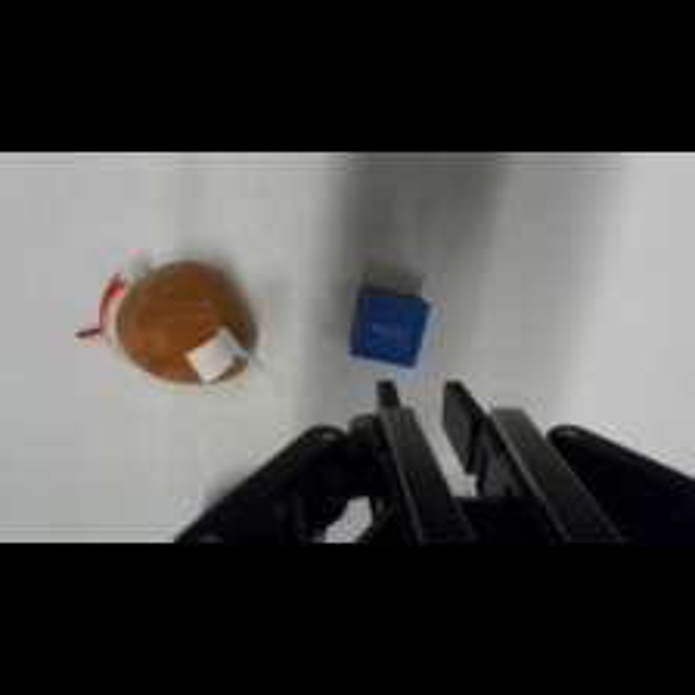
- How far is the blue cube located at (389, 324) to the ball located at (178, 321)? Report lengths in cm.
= 15.9
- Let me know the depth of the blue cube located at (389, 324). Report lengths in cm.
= 29.9
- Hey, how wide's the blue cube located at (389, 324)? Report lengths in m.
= 0.052
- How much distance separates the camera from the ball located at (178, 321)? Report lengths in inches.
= 10.8
